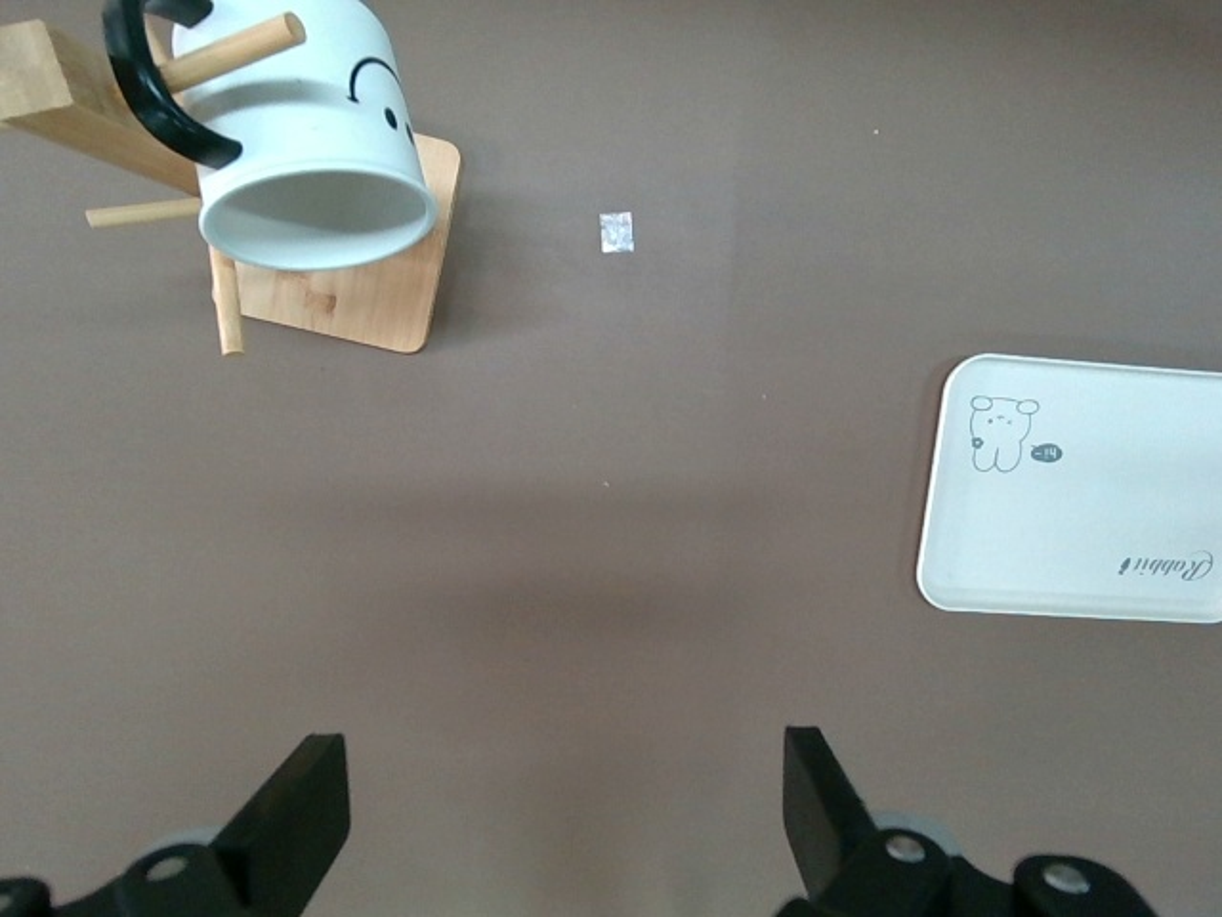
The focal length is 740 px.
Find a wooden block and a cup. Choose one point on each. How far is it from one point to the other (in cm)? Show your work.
Wooden block: at (375, 304), depth ≈ 56.6 cm
Cup: at (298, 138), depth ≈ 27.5 cm
Difference in the image plane ≈ 6.6 cm
Depth difference = 56.6 - 27.5 = 29.1 cm
Total distance = √(difference in the image plane² + depth difference²) = √(6.6² + 29.1²) = 29.8 cm
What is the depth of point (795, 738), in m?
0.14
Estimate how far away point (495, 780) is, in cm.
64.6
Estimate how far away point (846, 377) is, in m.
0.60
